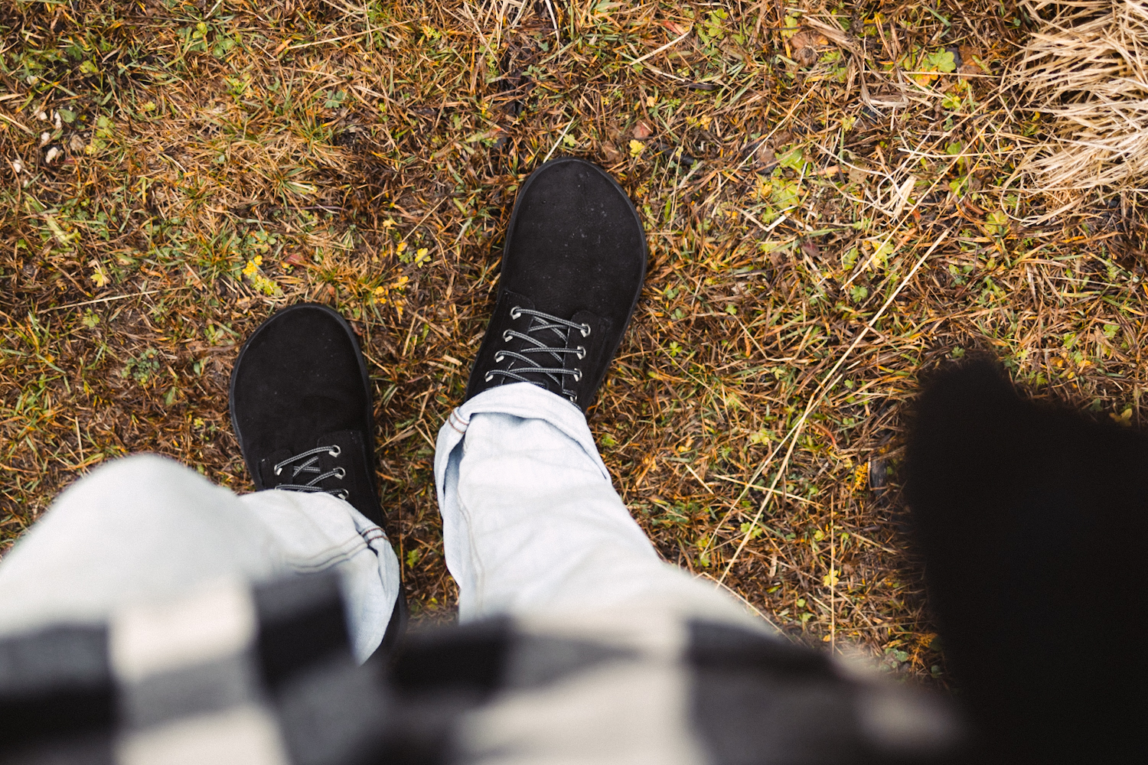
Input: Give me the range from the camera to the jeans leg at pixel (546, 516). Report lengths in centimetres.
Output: Approximately 40.9 cm.
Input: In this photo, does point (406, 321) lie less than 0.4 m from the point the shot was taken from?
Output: No.
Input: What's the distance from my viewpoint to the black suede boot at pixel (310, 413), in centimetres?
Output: Approximately 56.7 cm.
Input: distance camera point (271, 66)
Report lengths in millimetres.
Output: Approximately 537 mm.
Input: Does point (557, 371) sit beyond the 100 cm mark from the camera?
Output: No.
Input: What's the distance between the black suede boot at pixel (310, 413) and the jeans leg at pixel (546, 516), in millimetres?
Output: Approximately 253 mm.
